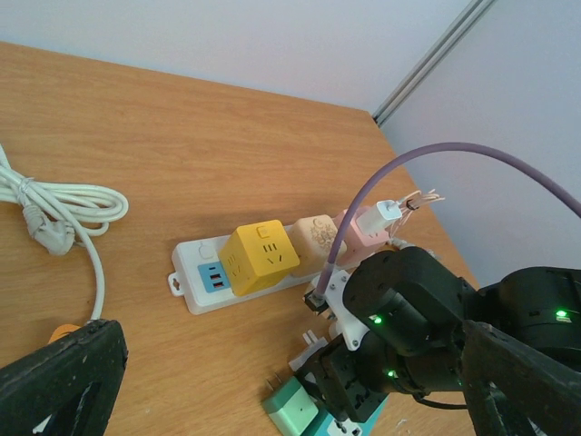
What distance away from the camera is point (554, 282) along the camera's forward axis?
0.230 meters

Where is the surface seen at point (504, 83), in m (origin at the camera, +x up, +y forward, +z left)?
(0.264, 0.703, -0.433)

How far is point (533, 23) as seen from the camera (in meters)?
0.660

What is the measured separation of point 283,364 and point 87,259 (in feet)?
0.798

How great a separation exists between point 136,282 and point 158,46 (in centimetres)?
38.6

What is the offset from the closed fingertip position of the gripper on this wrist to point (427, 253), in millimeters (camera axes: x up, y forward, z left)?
(7, 153, -97)

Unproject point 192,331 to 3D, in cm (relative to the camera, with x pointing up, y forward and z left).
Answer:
(-12.4, 37.8, 10.2)

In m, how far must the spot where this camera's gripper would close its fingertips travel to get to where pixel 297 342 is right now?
0.360

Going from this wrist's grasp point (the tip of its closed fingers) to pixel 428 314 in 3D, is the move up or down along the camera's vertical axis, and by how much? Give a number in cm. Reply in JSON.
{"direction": "down", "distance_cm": 3.3}

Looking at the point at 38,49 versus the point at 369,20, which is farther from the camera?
the point at 369,20

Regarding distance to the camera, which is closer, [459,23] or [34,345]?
[34,345]

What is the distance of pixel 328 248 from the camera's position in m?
0.423

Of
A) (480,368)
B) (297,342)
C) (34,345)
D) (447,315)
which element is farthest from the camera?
(297,342)

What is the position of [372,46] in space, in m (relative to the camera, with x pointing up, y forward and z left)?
(0.347, 0.727, -0.175)

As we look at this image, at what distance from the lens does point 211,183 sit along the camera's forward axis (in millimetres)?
511

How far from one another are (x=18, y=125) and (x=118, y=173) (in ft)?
0.392

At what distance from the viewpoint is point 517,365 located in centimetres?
6.9

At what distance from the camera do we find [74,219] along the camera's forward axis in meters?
0.360

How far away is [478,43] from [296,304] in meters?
0.675

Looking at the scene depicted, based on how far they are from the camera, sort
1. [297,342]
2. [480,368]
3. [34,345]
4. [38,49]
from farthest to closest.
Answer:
1. [38,49]
2. [297,342]
3. [34,345]
4. [480,368]

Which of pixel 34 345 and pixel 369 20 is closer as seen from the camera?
pixel 34 345

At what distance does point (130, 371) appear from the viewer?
1.080ft

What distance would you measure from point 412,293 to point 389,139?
758 millimetres

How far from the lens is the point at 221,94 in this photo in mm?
641

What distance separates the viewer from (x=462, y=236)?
779 mm

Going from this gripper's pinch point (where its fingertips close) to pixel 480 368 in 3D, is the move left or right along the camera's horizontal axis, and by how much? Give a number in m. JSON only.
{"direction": "right", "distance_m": 0.045}

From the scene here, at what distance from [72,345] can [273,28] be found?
2.082 ft
